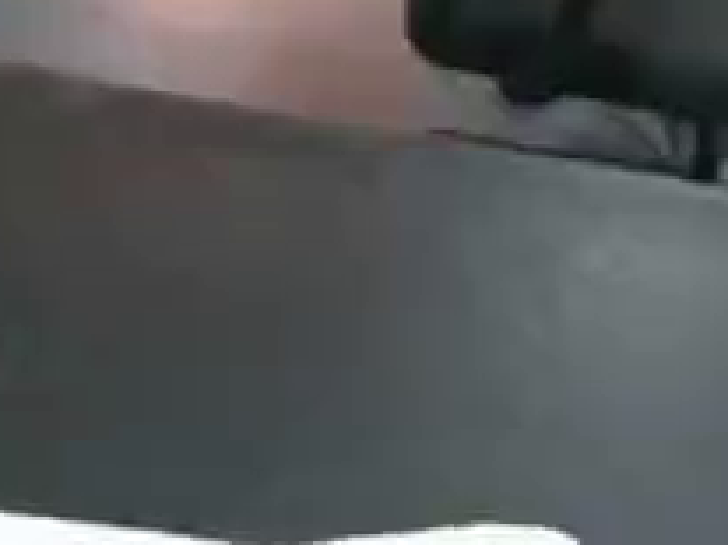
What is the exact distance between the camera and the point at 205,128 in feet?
1.907

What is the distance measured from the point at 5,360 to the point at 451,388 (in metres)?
0.162

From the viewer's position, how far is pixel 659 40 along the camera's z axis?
1.597 metres

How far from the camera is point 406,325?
1.492 feet

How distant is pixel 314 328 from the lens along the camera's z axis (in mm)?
450

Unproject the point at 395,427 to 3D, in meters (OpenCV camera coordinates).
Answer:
(0.012, 0.055, 0.404)

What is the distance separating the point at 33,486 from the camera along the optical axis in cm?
37.5

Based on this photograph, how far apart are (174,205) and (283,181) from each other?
0.053 m

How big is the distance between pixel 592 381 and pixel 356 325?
94mm

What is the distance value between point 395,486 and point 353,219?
0.548ft

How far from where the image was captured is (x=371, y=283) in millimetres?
477

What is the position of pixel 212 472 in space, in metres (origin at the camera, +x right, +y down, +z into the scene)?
(-0.049, 0.066, 0.383)

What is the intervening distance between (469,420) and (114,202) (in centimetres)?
20.1

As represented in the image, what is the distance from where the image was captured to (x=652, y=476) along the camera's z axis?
38.9 cm

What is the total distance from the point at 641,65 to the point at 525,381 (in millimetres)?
1252

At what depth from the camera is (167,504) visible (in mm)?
370

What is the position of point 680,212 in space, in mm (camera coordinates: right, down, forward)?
(152, -28, 540)

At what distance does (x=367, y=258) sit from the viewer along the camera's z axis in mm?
491
